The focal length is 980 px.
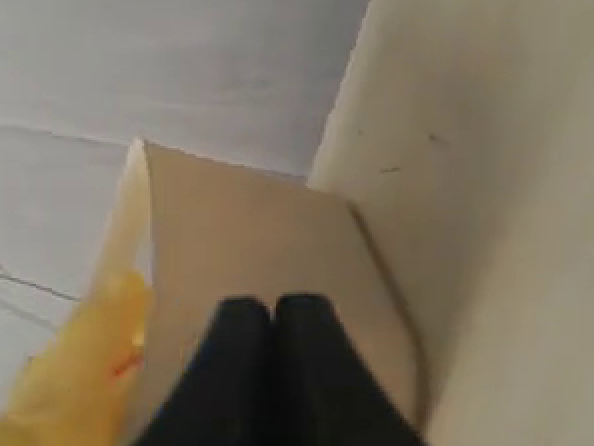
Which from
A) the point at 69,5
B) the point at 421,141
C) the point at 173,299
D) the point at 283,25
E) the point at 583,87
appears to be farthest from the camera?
the point at 283,25

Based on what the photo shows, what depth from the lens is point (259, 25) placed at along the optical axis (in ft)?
2.69

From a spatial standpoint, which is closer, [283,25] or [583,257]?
[583,257]

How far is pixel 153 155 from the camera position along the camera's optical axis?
579mm

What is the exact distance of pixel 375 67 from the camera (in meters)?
0.66

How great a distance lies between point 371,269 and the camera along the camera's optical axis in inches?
22.21

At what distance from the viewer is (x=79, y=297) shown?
90.9 cm

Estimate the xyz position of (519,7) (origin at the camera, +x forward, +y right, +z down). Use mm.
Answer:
(480, 110, -106)

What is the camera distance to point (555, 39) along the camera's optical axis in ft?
1.45

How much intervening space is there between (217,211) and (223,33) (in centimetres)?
31.5

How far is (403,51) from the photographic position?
24.30 inches

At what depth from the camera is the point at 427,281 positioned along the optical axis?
1.715ft

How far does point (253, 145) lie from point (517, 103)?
1.425ft

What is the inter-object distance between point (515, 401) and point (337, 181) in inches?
11.48

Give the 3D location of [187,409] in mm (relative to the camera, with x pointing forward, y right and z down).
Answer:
(91, -10, 17)

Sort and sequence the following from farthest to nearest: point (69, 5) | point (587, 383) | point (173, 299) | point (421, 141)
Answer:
point (69, 5), point (421, 141), point (173, 299), point (587, 383)

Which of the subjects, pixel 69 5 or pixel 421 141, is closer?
pixel 421 141

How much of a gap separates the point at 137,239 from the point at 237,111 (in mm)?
220

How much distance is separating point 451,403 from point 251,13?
44.2 centimetres

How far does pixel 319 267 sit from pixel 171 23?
346mm

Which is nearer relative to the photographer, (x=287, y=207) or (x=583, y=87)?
(x=583, y=87)

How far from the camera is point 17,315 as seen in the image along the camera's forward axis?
902 millimetres

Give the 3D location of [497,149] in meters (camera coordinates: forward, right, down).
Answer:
(0.478, 0.097, -0.036)
